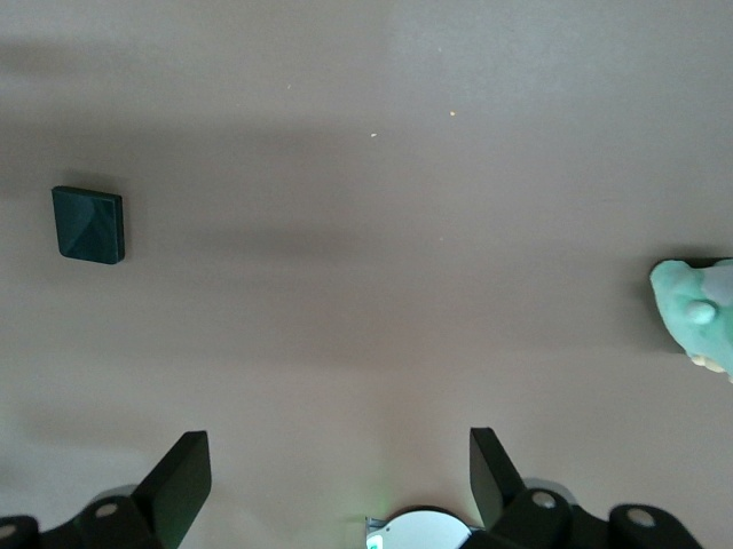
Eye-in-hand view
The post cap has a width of 8 cm.
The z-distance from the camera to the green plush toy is 42 cm.
